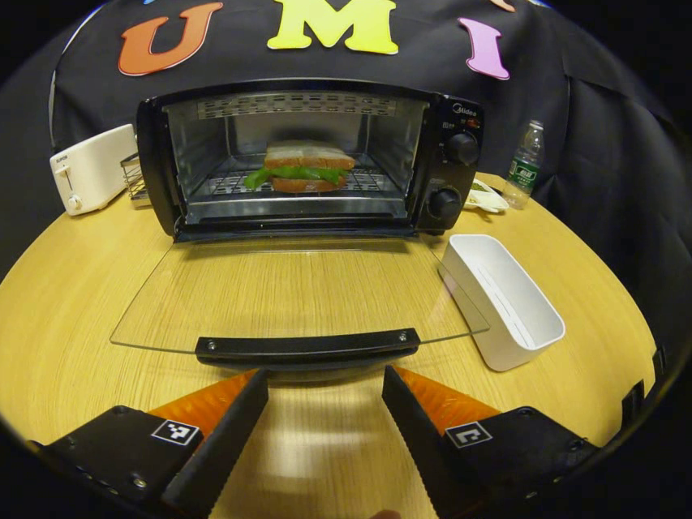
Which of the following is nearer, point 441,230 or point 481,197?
point 441,230

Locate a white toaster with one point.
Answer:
(88, 178)

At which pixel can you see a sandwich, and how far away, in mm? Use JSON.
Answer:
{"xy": [303, 167], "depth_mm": 263}

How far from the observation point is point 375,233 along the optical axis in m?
0.266

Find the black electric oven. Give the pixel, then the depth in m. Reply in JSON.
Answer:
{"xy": [457, 116], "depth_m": 0.188}

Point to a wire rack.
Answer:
(132,178)

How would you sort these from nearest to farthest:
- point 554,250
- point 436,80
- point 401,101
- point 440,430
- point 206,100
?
point 440,430 → point 206,100 → point 401,101 → point 554,250 → point 436,80

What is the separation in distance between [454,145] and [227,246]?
256 millimetres

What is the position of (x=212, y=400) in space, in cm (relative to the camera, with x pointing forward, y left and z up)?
(9.3, 6.1, -7.5)

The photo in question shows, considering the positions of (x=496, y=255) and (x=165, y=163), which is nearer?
(x=165, y=163)

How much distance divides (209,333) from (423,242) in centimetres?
24.6

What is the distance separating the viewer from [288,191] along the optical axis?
27.4 centimetres

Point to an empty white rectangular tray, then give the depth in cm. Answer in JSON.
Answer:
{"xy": [505, 299], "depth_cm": 21.6}

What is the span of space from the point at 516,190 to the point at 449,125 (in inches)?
11.62

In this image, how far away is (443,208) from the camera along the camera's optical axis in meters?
0.246

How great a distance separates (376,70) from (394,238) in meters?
0.519

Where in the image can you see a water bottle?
(524, 165)

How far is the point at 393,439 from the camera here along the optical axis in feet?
0.407

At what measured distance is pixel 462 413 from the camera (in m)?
0.084

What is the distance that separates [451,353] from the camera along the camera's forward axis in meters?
0.180

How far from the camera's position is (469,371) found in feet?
0.551

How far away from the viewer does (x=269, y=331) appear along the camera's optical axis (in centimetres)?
18.1

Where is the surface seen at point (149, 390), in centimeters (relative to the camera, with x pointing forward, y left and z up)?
(11.8, 13.5, -10.4)
